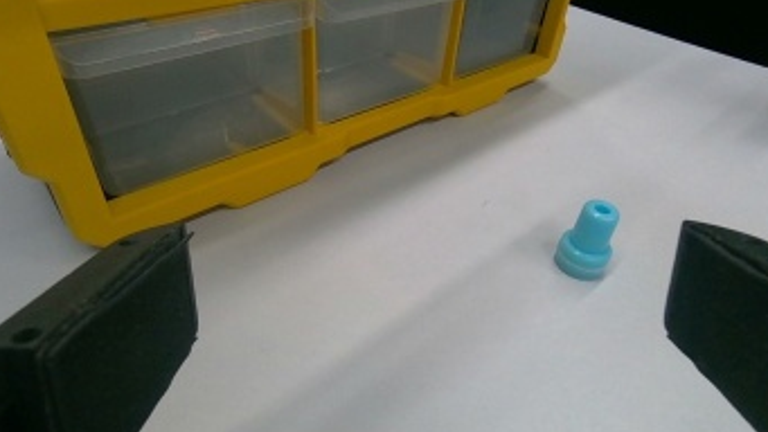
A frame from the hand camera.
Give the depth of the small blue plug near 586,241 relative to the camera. About 24.2 centimetres.
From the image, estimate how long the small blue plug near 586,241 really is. About 4.1 centimetres.
